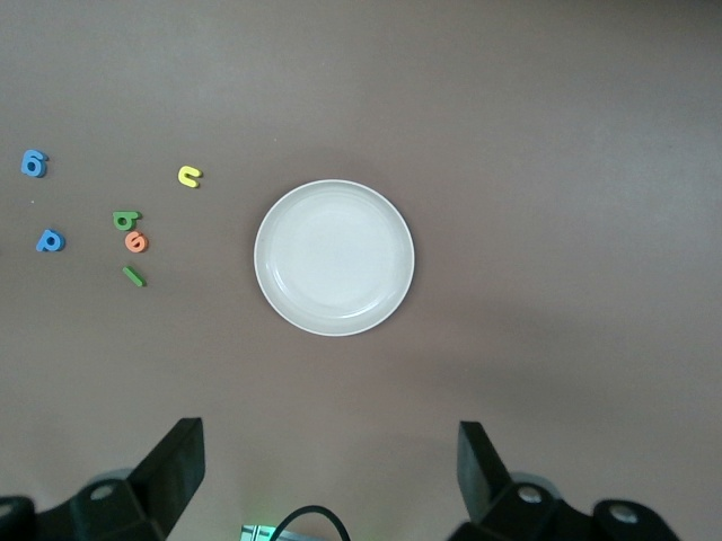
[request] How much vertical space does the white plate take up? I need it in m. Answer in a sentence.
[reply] I'd say 0.018 meters.
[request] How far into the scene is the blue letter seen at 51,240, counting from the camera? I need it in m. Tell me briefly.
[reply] Approximately 0.570 meters.
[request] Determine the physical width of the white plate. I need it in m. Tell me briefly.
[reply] 0.199 meters, roughly.
